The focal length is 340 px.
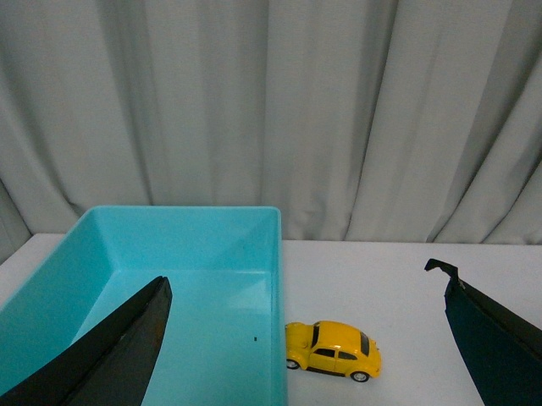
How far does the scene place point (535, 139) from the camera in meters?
0.420

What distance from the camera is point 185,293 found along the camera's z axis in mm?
434

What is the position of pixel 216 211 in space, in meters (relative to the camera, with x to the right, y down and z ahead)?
(-0.067, 0.004, 0.419)

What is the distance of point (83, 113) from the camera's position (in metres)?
0.403

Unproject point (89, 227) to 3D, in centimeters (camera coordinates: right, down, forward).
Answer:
(-22.1, 2.3, 41.0)

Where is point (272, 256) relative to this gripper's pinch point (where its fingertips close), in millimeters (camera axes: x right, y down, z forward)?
(-7, 44, 349)

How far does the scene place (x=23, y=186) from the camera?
476 mm

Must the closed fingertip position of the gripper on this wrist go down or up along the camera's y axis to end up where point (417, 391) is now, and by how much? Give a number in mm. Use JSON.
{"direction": "down", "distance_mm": 161}

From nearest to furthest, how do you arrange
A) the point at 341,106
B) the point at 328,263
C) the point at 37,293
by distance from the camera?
the point at 37,293, the point at 341,106, the point at 328,263

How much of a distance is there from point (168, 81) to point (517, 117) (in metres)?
0.411

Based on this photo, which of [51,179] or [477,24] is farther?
[51,179]

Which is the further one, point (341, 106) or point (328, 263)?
point (328, 263)

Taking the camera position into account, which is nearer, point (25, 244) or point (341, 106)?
point (341, 106)

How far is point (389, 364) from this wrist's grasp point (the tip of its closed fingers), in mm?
315

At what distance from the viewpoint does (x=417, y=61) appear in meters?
0.361

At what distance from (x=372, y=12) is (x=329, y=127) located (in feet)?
0.426

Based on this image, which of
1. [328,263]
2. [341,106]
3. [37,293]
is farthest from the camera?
[328,263]

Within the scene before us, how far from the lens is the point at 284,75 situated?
381mm

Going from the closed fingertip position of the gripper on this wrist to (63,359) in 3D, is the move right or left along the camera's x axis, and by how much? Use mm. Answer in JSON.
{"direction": "left", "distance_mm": 50}

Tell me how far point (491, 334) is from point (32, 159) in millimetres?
525

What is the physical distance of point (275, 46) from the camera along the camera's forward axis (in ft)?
1.191

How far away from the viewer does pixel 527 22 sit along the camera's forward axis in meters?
0.355

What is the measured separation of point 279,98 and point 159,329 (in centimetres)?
34.6

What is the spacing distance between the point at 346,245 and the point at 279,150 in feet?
0.644

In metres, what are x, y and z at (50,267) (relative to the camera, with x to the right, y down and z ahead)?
(-0.225, 0.061, 0.342)

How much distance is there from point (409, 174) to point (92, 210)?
1.344 feet

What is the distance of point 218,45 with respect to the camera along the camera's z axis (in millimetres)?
371
